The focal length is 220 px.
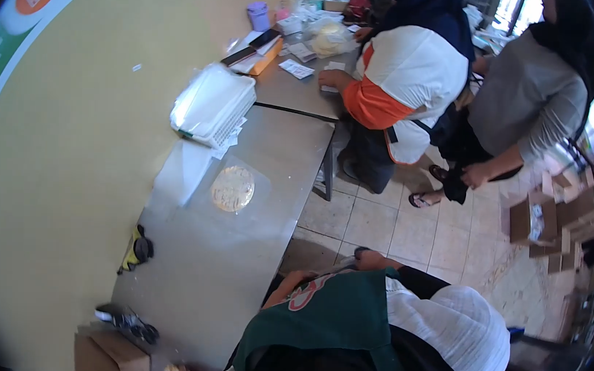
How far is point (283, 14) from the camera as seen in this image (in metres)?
1.02

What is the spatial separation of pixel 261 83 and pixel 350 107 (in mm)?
505

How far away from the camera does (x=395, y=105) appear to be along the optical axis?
496 mm

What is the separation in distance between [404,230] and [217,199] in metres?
1.16

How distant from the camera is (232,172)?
0.72m

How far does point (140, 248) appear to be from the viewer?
648 millimetres

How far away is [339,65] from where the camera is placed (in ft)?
2.74

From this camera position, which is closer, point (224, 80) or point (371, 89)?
point (371, 89)

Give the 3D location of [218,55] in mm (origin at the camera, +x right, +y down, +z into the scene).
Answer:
(-354, -584, 831)

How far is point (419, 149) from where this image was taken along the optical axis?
732mm

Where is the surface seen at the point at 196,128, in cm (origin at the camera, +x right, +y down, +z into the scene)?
(-34.8, -19.5, 69.9)

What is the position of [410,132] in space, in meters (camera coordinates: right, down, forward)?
(0.392, -0.180, 0.682)

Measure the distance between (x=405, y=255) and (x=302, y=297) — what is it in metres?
1.20

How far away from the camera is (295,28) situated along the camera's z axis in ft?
3.37

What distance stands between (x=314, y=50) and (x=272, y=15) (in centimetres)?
41.3

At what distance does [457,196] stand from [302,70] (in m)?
1.02

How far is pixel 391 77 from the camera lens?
1.485 feet

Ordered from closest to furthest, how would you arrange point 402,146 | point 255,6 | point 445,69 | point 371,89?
point 445,69
point 371,89
point 402,146
point 255,6

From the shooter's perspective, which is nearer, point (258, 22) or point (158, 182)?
point (158, 182)

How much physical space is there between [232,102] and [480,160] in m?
0.97

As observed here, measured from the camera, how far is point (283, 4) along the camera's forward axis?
1006mm

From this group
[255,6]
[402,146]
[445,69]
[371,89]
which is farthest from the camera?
[255,6]

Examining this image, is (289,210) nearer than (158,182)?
Yes
